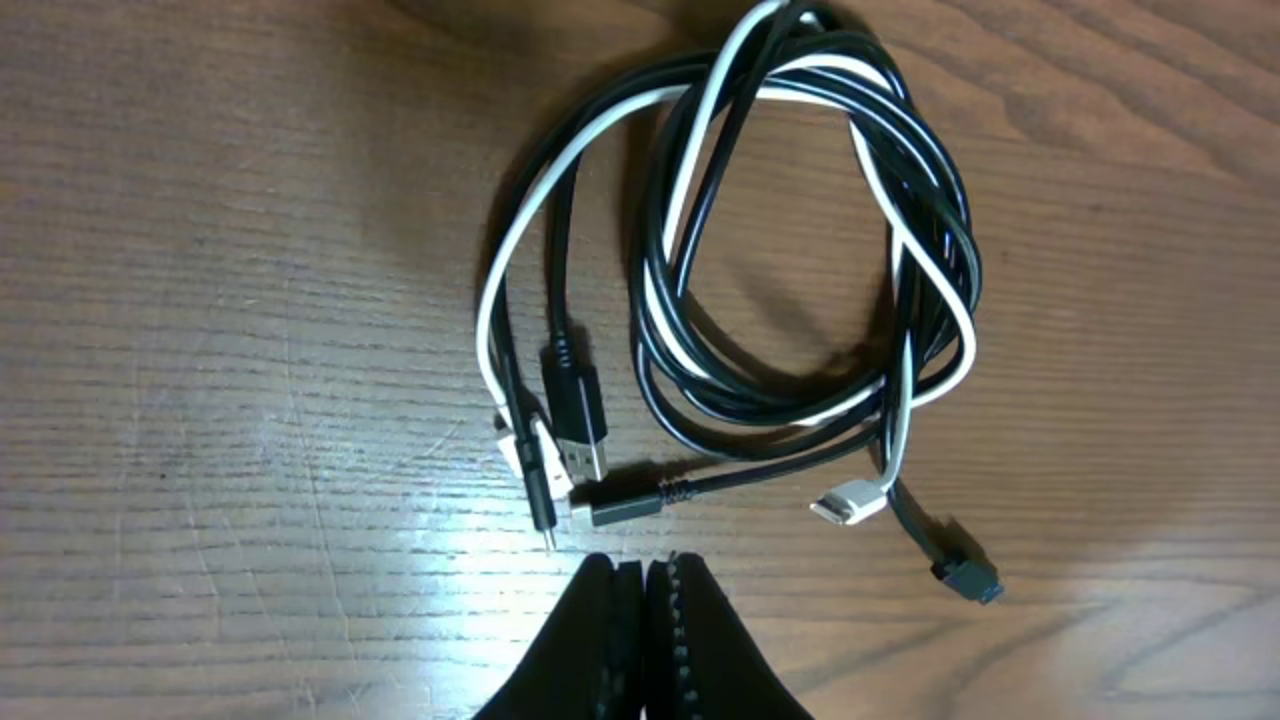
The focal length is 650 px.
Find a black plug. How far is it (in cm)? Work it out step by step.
Location: (575, 403)
Edges: (551, 412), (600, 402)
Span in the image = sqrt((600 - 551)^2 + (412 - 402)^2) = 50 px
True span: about 1.4 cm
Distance from the camera = focal length * true span / span in the image = 650 * 1.4 / 50 = 18.2 cm
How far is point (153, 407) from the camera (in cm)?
15.5
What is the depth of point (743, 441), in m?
0.205
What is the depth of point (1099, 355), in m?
0.238
